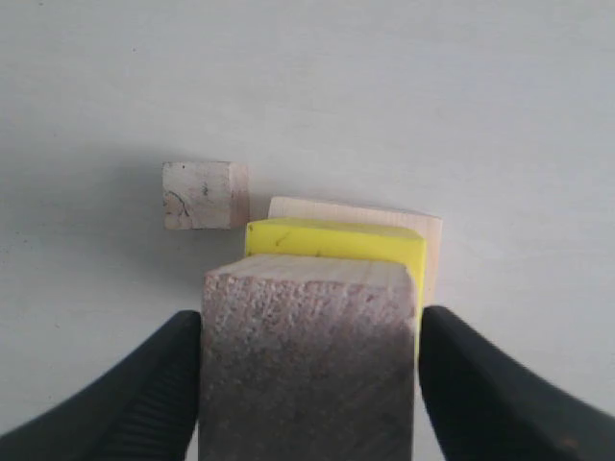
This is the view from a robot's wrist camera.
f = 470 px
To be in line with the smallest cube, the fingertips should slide 5.7 cm left.
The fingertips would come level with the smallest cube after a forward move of 15.8 cm.
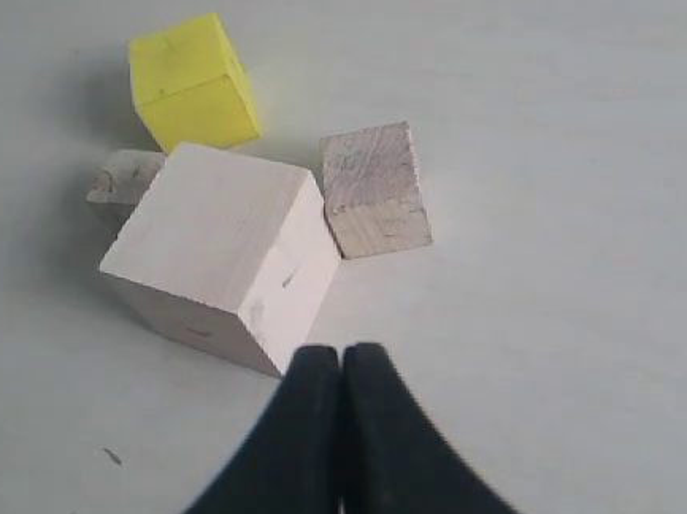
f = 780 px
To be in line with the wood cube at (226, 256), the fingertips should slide 4.7 cm left.
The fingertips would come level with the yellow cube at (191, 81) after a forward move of 35.2 cm.
